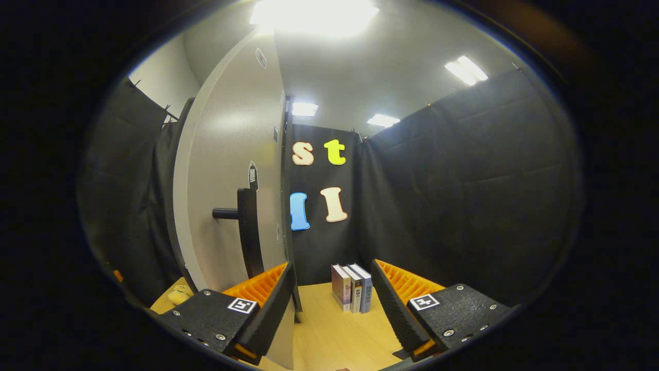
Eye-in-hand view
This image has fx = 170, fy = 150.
Camera-to-point at [417, 292] range (cm)? 7.6 cm
The point at [453, 278] vs the point at [400, 124]: is the first one nearer the camera? Reply YES or NO. YES
Figure out whether the point at [301, 150] or the point at [461, 171] is nearer the camera. the point at [461, 171]
Depth reading at the point at [439, 230] (cm)? 73.1 cm
How far from the camera would you say the point at [376, 217] is (cm)? 119.2 cm
